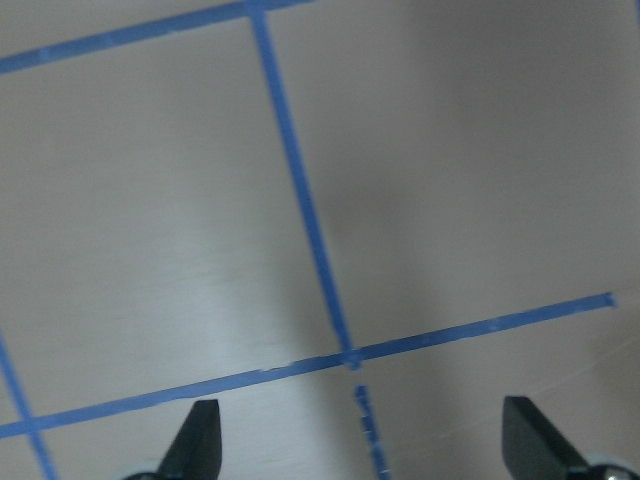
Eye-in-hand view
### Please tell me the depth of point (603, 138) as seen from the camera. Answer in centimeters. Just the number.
29.9

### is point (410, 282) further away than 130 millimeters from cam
yes

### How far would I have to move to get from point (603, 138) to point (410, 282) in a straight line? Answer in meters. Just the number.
0.154

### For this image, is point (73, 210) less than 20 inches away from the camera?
yes

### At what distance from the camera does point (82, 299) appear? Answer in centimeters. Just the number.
31.4

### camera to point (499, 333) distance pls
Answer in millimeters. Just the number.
329

